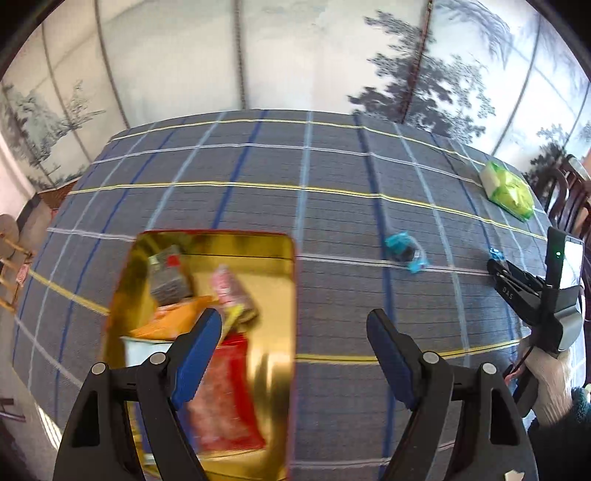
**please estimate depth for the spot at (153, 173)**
338 millimetres.

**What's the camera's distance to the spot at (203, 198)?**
300 millimetres.

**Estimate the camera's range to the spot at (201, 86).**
527 millimetres.

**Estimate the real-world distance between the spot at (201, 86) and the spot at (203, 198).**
518 millimetres.

